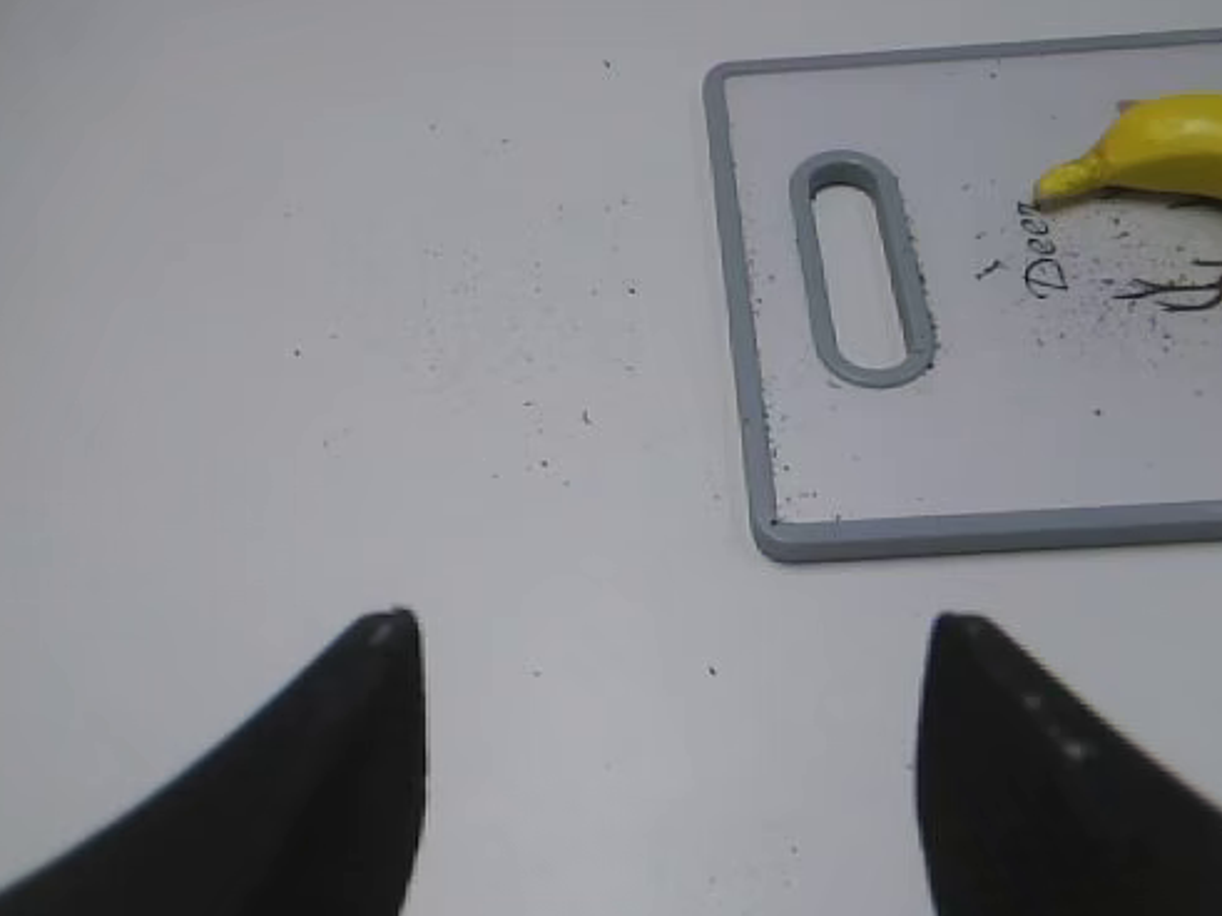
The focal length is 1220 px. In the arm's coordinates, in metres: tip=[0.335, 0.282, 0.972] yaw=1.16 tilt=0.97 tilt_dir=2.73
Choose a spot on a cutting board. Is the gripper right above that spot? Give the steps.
Cutting board: pixel (772, 446)
Going straight down, the gripper lands: below the image
Error right in the image ≈ 0.035 m
Error up in the image ≈ 0.167 m
Image right, in the arm's axes = (cos(yaw), sin(yaw)) = (cos(1.16), sin(1.16)) = (0.399, 0.917)
Image up, in the arm's axes = (-sin(yaw), cos(yaw)) = (-0.917, 0.399)
Move = error right × image right + error up × image up = 0.035 × (0.399, 0.917) + 0.167 × (-0.917, 0.399) = (-0.139, 0.099) m
Target = tip + move = (0.335, 0.282) + (-0.139, 0.099) = (0.196, 0.381) m
Distance to move = √((-0.139)² + 0.099²) = 0.171 m
Lined up (within 0.02 m)? 0.171 ≥ 0.02, so no
